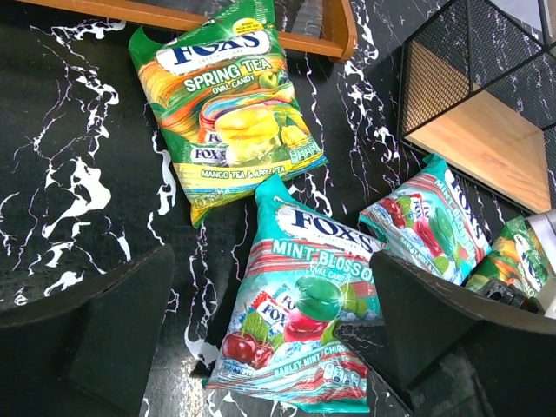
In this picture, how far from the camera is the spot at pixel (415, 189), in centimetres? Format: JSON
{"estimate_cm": 34.5}
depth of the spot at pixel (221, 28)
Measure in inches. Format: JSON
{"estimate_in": 11.1}
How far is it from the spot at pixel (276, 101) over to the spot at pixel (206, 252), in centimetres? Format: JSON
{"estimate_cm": 13.7}
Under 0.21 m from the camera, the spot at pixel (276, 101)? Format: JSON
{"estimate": false}
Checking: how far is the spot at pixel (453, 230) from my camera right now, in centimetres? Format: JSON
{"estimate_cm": 35.3}
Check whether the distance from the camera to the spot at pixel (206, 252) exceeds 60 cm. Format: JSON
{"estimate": false}
